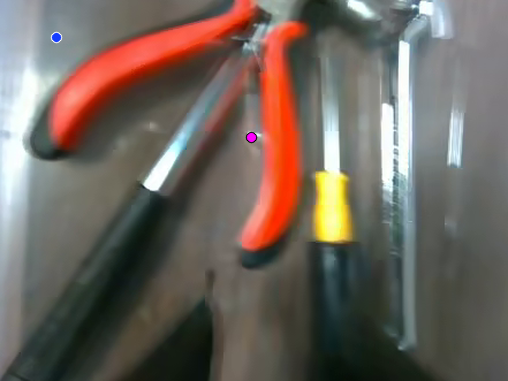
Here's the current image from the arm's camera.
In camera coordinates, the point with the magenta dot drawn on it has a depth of 13.8 cm.
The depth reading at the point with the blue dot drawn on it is 12.1 cm.
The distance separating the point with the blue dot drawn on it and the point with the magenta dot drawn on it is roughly 7.0 cm.
